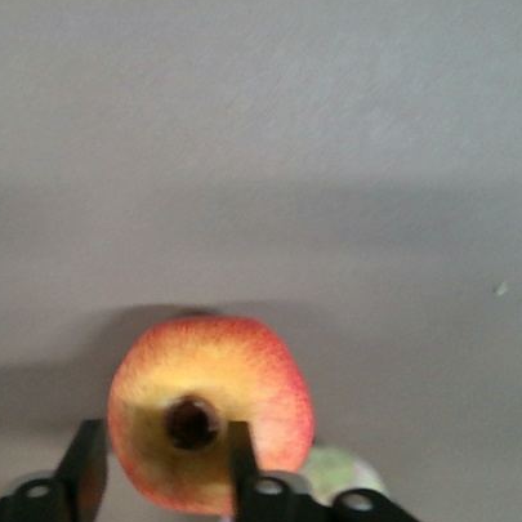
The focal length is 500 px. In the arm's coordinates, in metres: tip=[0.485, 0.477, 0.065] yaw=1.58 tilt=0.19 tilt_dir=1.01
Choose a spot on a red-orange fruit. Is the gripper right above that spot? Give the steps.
Red-orange fruit: pixel (209, 411)
Going straight down, the gripper lands at: (164, 445)
Gap right in the image ≈ 0.015 m
Gap up in the image ≈ 0.011 m
Image right, in the arm's axes = (cos(yaw), sin(yaw)) = (cos(1.58), sin(1.58)) = (-0.009, 1.000)
Image up, in the arm's axes = (-sin(yaw), cos(yaw)) = (-1.000, -0.009)
Move = gap right * image right + gap up * image up = 0.015 * (-0.009, 1.000) + 0.011 * (-1.000, -0.009) = (-0.011, 0.015) m
Goal = tip + move = (0.485, 0.477) + (-0.011, 0.015) = (0.474, 0.492) m
Distance to move = sqrt((-0.011)^2 + 0.015^2) = 0.019 m
Lined up (within 0.02 m)? 0.019 < 0.02, so yes
